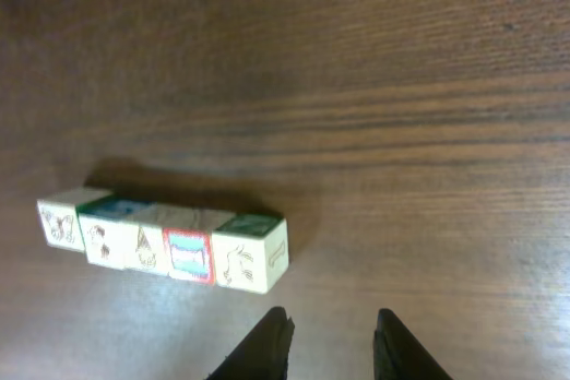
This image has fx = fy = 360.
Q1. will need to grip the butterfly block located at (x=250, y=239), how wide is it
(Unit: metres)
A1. 0.040

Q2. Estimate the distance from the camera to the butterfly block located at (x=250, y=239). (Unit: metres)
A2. 0.173

